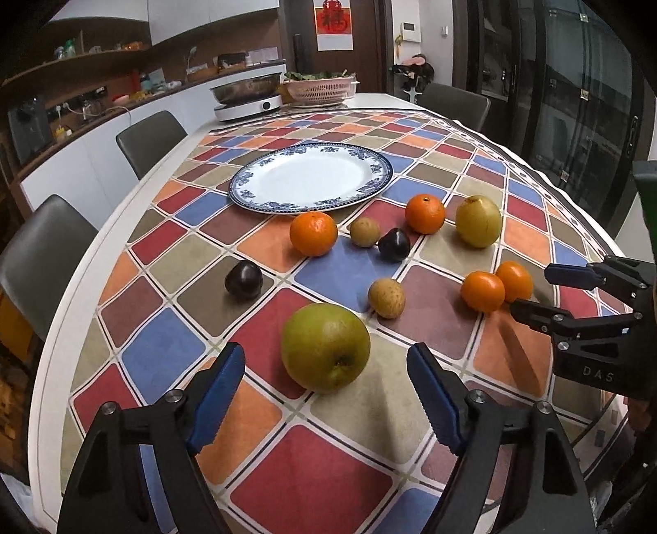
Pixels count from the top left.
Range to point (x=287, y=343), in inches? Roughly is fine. 5 inches
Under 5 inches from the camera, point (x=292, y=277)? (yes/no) no
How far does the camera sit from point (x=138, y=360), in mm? 157 millimetres
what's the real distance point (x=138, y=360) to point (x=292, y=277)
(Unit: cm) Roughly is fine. 15 centimetres
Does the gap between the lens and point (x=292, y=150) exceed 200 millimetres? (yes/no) yes
